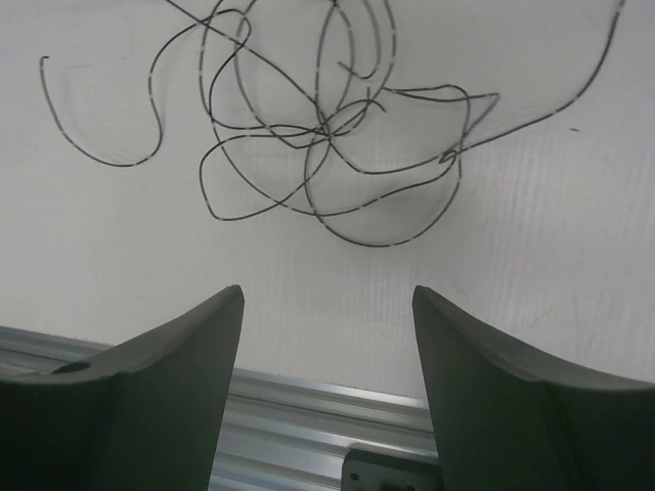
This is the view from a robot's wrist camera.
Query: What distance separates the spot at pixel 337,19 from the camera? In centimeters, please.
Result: Estimated at 26.2 centimetres.
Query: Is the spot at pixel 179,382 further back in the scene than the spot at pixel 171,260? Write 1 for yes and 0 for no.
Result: 0
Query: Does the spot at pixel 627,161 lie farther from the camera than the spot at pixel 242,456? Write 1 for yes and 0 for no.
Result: 0
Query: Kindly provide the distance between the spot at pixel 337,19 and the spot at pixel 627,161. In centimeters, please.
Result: Best guess: 20.1 centimetres.
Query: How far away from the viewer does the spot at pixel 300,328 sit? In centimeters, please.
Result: It's 30.4 centimetres away.
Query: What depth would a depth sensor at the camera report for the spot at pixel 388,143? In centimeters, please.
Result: Depth: 26.8 centimetres.
